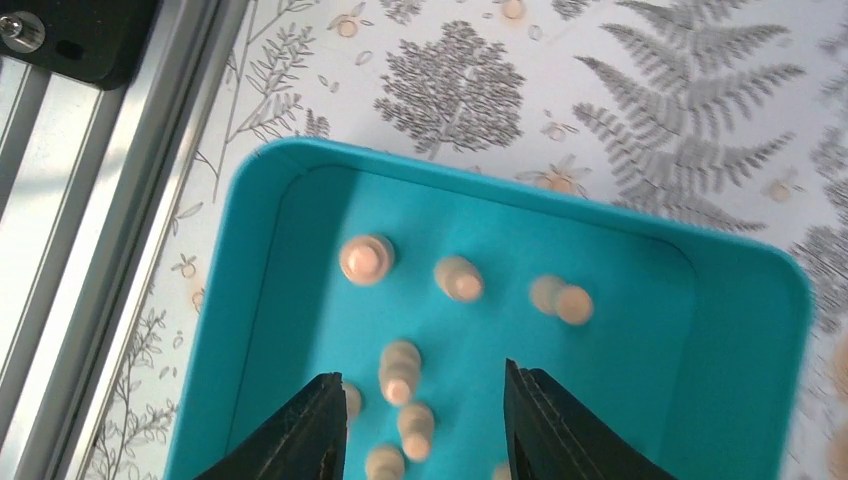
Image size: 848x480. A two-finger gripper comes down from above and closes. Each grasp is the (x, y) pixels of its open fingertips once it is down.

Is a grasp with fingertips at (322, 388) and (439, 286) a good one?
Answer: No

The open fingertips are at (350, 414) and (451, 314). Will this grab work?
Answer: Yes

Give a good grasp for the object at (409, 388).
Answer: [[375, 332], [425, 394]]

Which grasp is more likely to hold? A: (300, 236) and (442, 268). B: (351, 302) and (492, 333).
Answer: A

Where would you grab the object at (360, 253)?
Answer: [[327, 297], [418, 225]]

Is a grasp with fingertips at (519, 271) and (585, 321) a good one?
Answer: Yes

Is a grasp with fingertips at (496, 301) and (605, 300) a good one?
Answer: Yes

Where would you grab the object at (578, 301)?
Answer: [[511, 296], [590, 292]]

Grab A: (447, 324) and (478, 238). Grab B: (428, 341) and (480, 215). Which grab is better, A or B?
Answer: A

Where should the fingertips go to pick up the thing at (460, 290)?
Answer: [[434, 315], [474, 240]]

